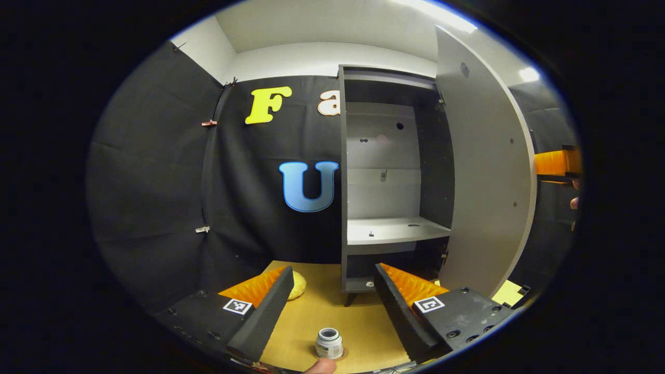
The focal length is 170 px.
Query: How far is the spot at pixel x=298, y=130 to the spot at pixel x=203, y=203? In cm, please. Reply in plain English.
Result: Measured point to point, the spot at pixel x=298, y=130 and the spot at pixel x=203, y=203 are 72.4 centimeters apart.
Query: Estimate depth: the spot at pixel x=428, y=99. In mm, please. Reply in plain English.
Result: Relative to the camera, the spot at pixel x=428, y=99 sits at a depth of 499 millimeters.
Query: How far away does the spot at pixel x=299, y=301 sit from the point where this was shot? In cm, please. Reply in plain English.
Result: The spot at pixel x=299, y=301 appears at a camera distance of 48.8 centimeters.
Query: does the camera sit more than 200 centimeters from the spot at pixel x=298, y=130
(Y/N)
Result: N
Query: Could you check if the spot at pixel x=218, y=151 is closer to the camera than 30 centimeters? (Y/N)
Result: N
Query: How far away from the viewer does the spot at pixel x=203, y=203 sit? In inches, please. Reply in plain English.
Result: From the lens, the spot at pixel x=203, y=203 is about 29.1 inches away.
